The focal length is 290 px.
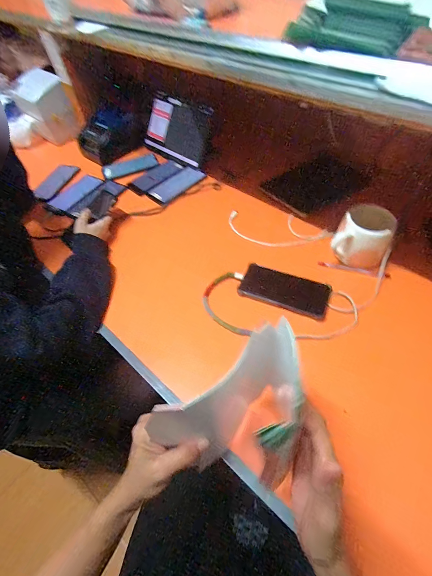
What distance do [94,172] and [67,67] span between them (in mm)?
404

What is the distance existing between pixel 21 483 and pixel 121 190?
0.671 meters

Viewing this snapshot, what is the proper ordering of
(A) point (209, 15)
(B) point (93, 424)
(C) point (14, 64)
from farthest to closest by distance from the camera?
(C) point (14, 64), (A) point (209, 15), (B) point (93, 424)

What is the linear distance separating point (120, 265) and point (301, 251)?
41.0cm

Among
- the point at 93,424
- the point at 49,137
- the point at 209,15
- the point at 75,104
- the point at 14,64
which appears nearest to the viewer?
the point at 93,424

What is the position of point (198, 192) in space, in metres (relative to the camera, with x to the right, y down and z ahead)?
(-0.047, -0.254, 0.769)

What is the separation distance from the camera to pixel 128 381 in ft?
1.762

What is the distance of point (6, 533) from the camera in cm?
41.7

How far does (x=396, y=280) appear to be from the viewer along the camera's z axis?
1.810ft

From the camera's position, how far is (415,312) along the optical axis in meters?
0.497

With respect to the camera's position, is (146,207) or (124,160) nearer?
(146,207)

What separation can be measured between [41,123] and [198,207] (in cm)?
64.3

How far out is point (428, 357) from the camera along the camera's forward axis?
44.4 centimetres

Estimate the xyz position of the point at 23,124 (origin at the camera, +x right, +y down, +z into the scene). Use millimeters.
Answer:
(-655, -557, 978)

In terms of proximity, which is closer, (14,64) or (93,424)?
(93,424)

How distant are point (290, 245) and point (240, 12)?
0.537 m

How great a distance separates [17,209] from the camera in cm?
67.1

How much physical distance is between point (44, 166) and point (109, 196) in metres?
0.456

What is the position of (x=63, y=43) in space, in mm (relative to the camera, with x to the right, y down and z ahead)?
(-404, -648, 763)

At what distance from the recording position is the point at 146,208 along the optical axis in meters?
0.750

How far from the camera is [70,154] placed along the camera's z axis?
1084 mm

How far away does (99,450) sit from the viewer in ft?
1.646
